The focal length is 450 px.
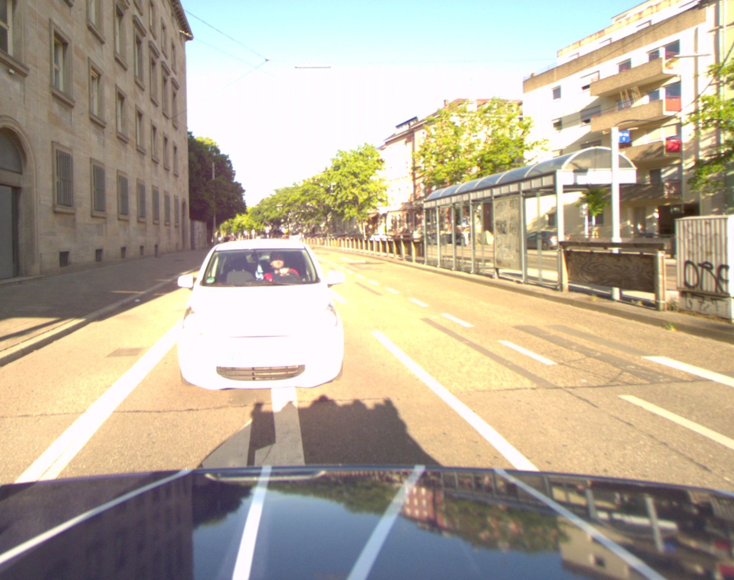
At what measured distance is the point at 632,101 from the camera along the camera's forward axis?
38.5 metres

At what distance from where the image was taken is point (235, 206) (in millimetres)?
59557

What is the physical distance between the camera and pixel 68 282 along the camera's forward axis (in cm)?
1287

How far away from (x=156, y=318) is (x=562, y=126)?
42.5 metres

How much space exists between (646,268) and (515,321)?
2104 millimetres

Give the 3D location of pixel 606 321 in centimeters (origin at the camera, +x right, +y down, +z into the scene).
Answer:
(375, 45, 866)

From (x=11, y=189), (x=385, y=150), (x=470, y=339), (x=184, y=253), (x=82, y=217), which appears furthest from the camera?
(x=385, y=150)

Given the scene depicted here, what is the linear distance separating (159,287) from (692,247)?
40.8 ft

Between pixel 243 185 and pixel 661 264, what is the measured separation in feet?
185

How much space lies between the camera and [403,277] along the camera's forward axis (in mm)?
15986

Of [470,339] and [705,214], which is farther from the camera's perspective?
[705,214]

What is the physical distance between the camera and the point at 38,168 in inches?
480

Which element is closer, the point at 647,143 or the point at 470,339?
the point at 470,339

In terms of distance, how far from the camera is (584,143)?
134 ft

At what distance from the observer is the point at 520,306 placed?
33.7ft

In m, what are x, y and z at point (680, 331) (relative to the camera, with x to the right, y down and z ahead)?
(4.19, 0.50, 7.59)

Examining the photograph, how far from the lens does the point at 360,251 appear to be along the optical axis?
103ft

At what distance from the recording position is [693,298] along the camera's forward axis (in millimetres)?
7803

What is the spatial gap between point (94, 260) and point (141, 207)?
24.4 ft

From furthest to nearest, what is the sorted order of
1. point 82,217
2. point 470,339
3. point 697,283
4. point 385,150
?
1. point 385,150
2. point 82,217
3. point 697,283
4. point 470,339

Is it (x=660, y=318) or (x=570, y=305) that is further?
(x=570, y=305)

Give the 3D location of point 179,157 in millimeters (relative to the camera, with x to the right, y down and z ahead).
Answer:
(-15395, -10773, 33639)

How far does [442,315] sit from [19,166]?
12687 mm
